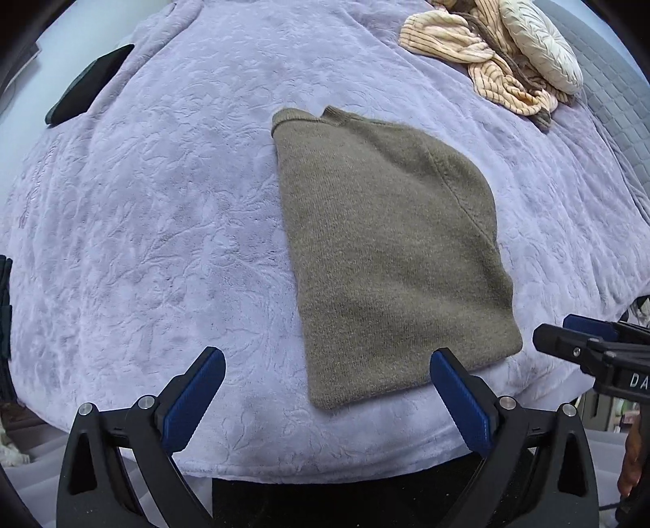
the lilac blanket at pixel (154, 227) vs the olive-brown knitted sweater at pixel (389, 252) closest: The olive-brown knitted sweater
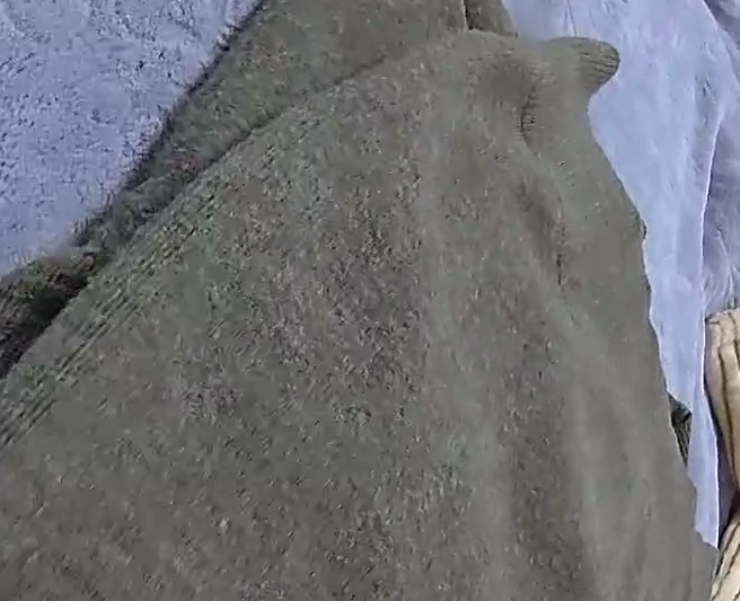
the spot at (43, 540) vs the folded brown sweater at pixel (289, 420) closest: The spot at (43, 540)
